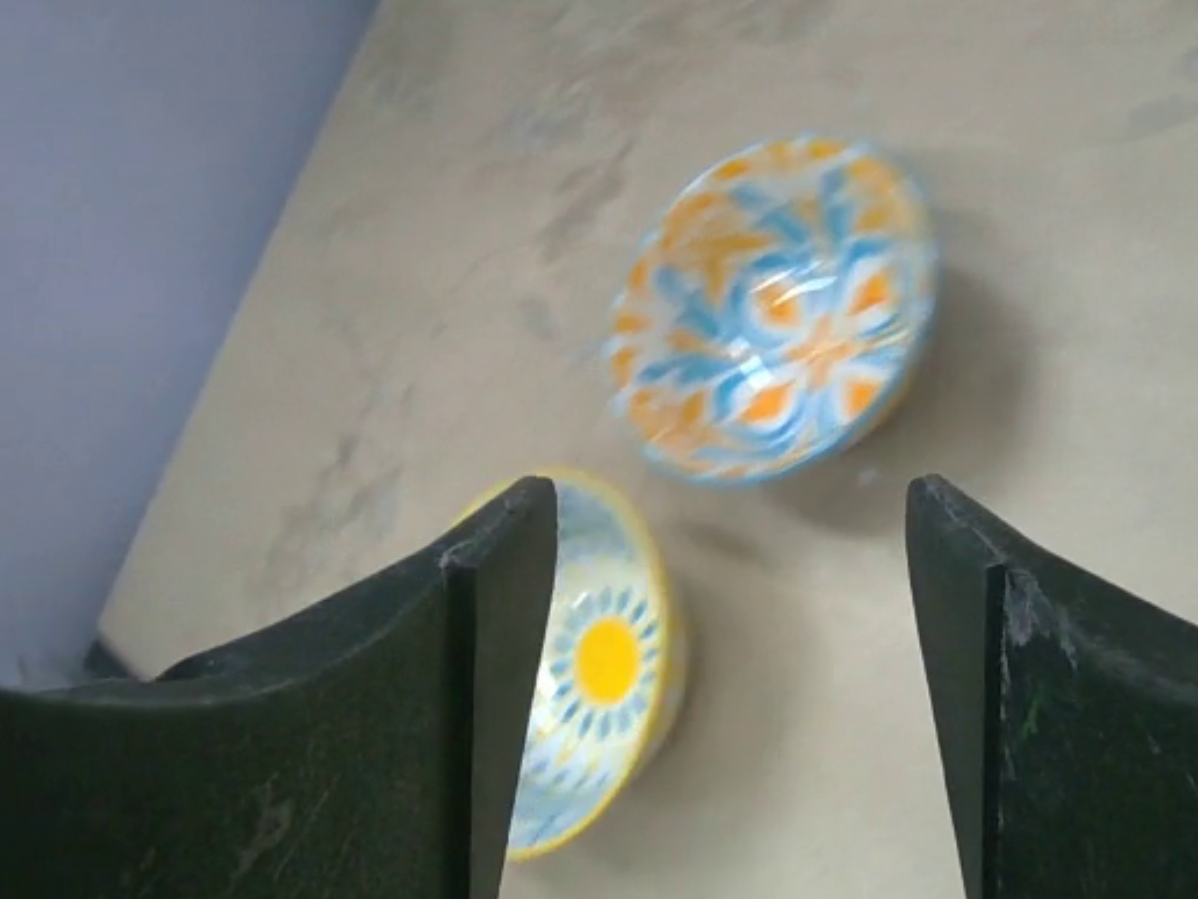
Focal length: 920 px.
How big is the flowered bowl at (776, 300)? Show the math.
Real span ~ 11.8 cm
Edge pixels: (697, 479), (854, 144)
Span in the image = sqrt((854 - 697)**2 + (479 - 144)**2) = 370 px
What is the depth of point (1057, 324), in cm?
29.4
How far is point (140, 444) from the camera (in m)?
0.598
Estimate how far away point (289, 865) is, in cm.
6.4
